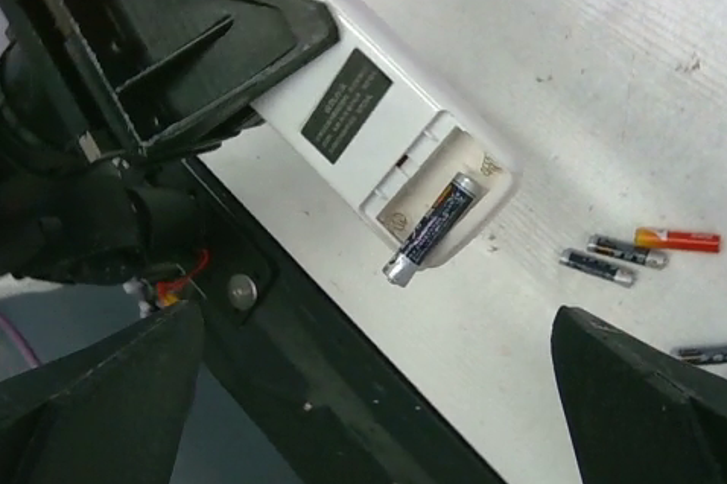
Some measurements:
If objects were handed over in order from the top of the image to the bottom, which of the dark battery at (432, 227) or the remote control would be handed over first?

the remote control

In a y-up frame laid over the photo, is the y component of the offset vector from the remote control toward the dark battery at (432, 227) negative or positive?

negative

